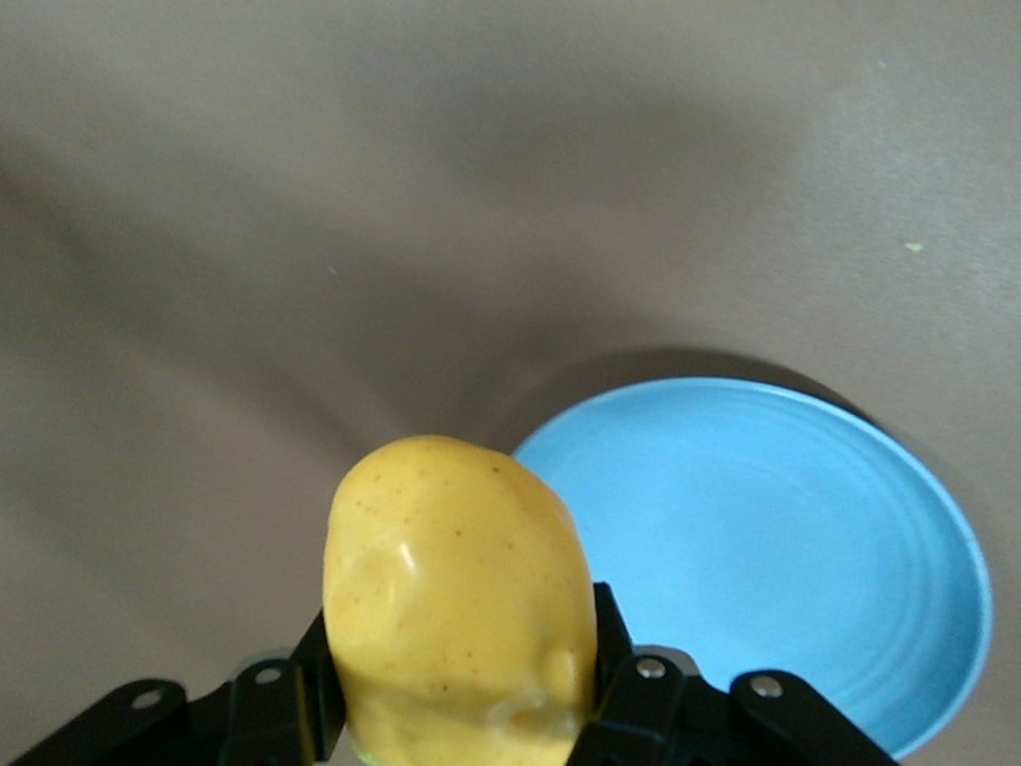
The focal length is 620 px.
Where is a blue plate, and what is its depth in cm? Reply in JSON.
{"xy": [760, 527], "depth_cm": 25.0}
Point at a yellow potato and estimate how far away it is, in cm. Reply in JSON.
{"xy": [458, 610], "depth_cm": 11.2}
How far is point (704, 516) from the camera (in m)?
0.256
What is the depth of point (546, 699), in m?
0.113
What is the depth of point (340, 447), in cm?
31.2
